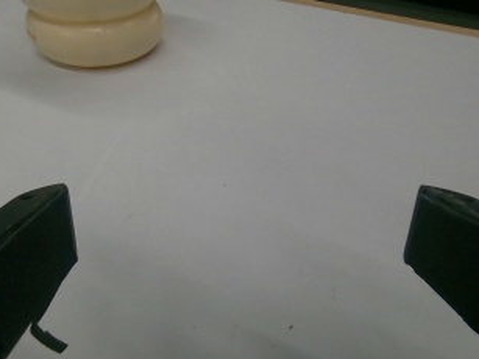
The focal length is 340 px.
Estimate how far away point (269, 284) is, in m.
0.134
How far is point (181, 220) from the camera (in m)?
0.155
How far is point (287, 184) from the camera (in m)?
0.172
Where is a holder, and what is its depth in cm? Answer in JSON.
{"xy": [94, 24], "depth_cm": 22.3}
